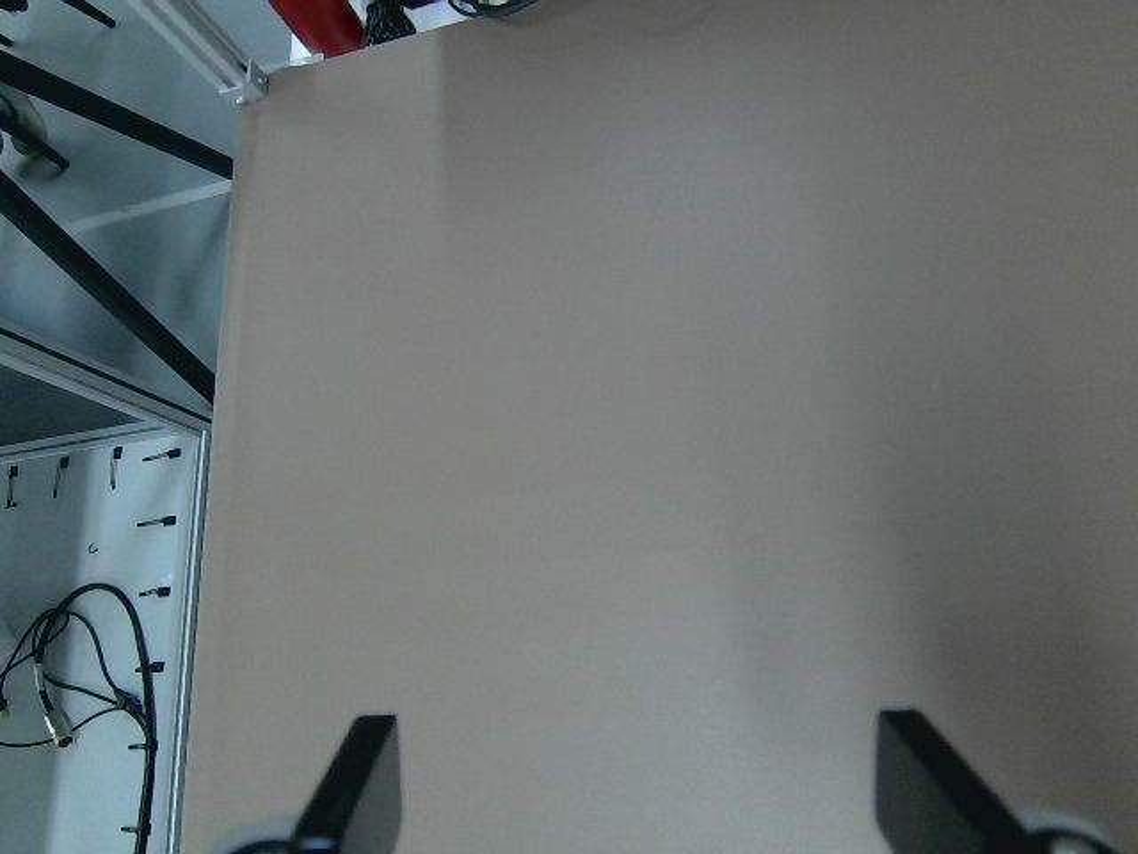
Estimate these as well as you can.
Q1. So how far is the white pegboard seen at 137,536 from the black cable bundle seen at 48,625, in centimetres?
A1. 22.4 centimeters

